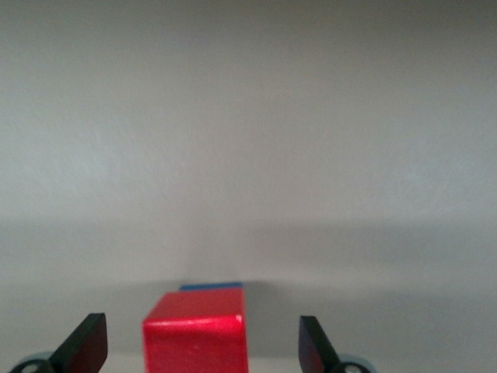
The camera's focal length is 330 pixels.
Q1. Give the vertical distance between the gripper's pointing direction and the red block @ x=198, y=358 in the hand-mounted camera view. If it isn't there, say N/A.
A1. Shift 0.017 meters down to line up.

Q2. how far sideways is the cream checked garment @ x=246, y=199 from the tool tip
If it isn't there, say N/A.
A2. N/A

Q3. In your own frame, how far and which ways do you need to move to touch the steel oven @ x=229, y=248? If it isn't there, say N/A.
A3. N/A

